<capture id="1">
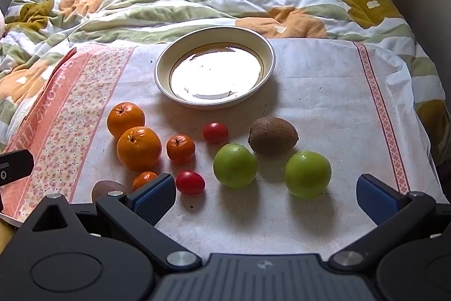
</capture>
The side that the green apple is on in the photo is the right.
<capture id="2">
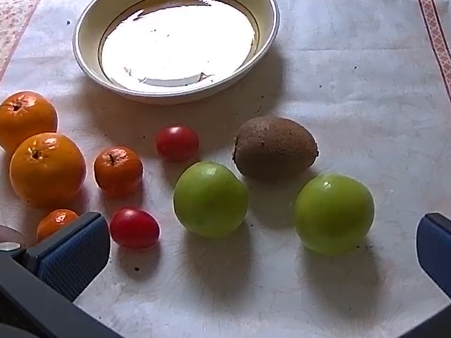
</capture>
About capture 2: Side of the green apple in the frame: right.
